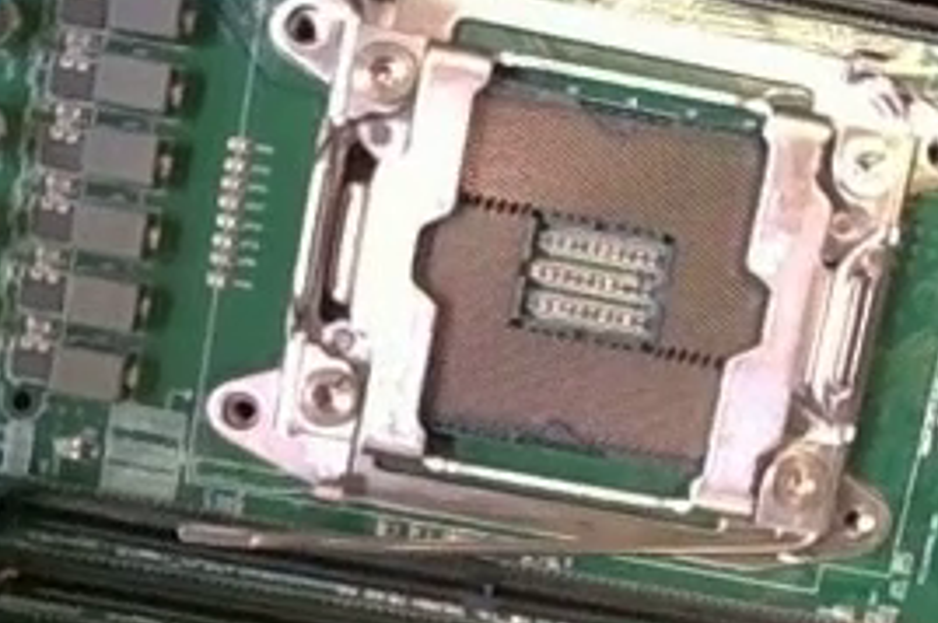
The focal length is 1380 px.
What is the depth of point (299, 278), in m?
0.194
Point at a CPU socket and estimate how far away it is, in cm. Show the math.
Pixel: (596, 250)
Edge pixels: (305, 228), (872, 337)
Apparent size = sqrt((872 - 305)^2 + (337 - 228)^2) = 577 px
Physical size ≈ 8.3 cm
Depth = focal length * physical size / apparent size = 1380 * 8.3 / 577 = 19.9 cm
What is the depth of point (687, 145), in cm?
19.8
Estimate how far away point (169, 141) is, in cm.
19.7
